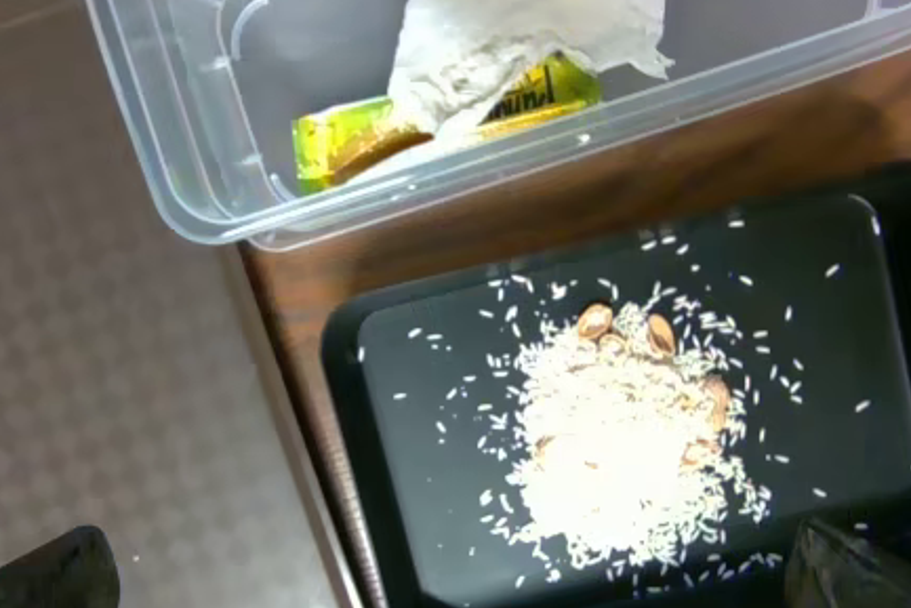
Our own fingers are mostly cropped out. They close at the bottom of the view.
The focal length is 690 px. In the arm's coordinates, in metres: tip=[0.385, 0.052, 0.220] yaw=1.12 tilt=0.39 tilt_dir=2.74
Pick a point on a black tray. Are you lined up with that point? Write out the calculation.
Black tray: pixel (865, 295)
Spot straight below the gripper: (448, 390)
Offset right in the image ≈ 0.195 m
Offset up in the image ≈ 0.047 m
Image right, in the arm's axes = (cos(yaw), sin(yaw)) = (cos(1.12), sin(1.12)) = (0.436, 0.900)
Image up, in the arm's axes = (-sin(yaw), cos(yaw)) = (-0.900, 0.436)
Move = offset right × image right + offset up × image up = 0.195 × (0.436, 0.900) + 0.047 × (-0.900, 0.436) = (0.043, 0.196) m
Goal = tip + move = (0.385, 0.052) + (0.043, 0.196) = (0.428, 0.248) m
Length of the move = √(0.043² + 0.196²) = 0.201 m
Lined up (within 0.02 m)? 0.201 ≥ 0.02, so no
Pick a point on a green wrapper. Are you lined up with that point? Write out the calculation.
Green wrapper: pixel (545, 93)
Spot straight below the gripper: (448, 390)
Offset right in the image ≈ 0.042 m
Offset up in the image ≈ 0.132 m
Image right, in the arm's axes = (cos(yaw), sin(yaw)) = (cos(1.12), sin(1.12)) = (0.436, 0.900)
Image up, in the arm's axes = (-sin(yaw), cos(yaw)) = (-0.900, 0.436)
Move = offset right × image right + offset up × image up = 0.042 × (0.436, 0.900) + 0.132 × (-0.900, 0.436) = (-0.100, 0.095) m
Goal = tip + move = (0.385, 0.052) + (-0.100, 0.095) = (0.285, 0.147) m
Length of the move = √((-0.100)² + 0.095²) = 0.138 m
Lined up (within 0.02 m)? 0.138 ≥ 0.02, so no
